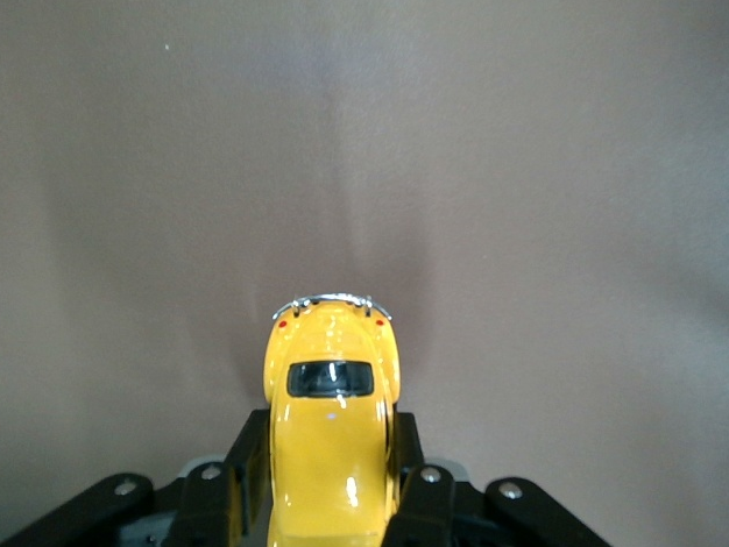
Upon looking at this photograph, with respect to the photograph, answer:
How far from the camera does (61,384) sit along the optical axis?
17.1 centimetres

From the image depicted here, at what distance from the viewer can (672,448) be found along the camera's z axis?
19.3cm

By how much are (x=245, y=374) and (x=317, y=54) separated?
125 mm

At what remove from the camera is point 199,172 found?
16.8 cm

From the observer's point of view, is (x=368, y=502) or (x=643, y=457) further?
(x=643, y=457)

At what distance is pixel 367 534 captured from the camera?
140 mm

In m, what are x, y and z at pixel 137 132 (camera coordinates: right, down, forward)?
(-0.084, -0.052, 0.166)

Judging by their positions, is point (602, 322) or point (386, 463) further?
point (602, 322)

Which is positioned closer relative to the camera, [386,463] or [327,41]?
[386,463]

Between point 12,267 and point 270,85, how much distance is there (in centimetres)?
11.8

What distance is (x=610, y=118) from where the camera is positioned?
0.179 m

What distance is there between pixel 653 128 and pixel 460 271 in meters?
0.098

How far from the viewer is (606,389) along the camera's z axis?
18.8cm

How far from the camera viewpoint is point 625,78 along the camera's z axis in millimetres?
178

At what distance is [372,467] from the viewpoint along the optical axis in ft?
0.467

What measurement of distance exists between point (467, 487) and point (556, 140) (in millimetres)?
134

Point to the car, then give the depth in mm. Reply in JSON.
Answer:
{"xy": [331, 440], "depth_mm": 141}

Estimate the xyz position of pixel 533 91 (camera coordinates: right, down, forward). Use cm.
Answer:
(6.6, -7.1, 17.5)
